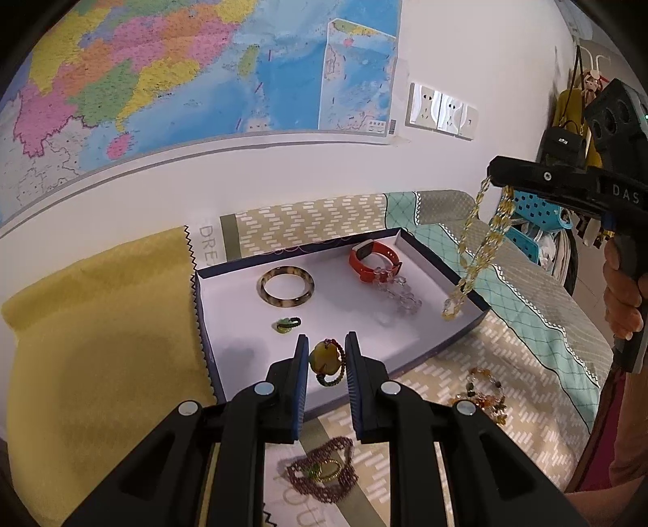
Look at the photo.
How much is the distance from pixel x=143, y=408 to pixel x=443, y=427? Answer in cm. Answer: about 22.9 centimeters
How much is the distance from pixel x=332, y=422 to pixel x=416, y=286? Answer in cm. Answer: about 20.4 centimeters
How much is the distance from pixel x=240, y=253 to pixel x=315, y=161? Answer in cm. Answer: about 17.9 centimeters
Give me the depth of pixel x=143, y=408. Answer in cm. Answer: about 15.5 centimeters
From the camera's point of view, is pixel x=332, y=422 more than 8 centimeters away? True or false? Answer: true
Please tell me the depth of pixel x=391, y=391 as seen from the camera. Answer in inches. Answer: about 3.0 inches
